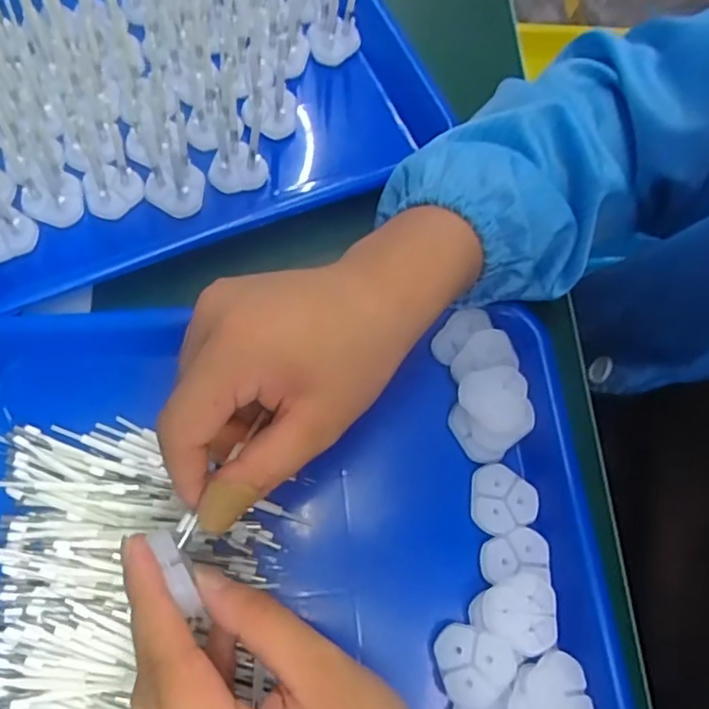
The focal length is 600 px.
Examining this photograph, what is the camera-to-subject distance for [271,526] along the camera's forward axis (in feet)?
1.023

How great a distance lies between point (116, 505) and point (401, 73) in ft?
1.160

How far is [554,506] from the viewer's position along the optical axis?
33.6cm

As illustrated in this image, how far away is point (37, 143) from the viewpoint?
36.8 cm

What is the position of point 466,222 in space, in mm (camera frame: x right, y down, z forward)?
(53, -63, 297)

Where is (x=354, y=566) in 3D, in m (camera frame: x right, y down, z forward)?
(-0.001, 0.117, 0.329)

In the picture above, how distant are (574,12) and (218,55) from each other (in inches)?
57.29

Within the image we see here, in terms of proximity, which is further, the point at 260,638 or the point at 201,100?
the point at 201,100

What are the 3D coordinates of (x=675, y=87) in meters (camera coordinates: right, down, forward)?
(0.162, -0.135, 0.330)

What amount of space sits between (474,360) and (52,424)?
237 millimetres

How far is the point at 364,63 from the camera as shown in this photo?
1.459ft

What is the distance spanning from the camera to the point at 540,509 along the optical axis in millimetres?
335

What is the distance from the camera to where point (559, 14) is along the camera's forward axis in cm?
160.4

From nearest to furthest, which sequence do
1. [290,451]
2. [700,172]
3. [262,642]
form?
[262,642] → [290,451] → [700,172]

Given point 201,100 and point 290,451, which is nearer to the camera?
point 290,451

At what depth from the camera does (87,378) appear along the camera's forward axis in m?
0.325

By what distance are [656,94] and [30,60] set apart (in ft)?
1.217

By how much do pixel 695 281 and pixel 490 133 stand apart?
5.19 inches

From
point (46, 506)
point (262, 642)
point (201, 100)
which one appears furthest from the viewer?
point (201, 100)

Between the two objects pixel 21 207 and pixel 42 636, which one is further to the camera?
pixel 21 207

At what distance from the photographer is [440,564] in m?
0.346

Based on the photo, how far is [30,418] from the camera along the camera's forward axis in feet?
1.024

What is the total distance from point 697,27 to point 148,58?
0.325 meters
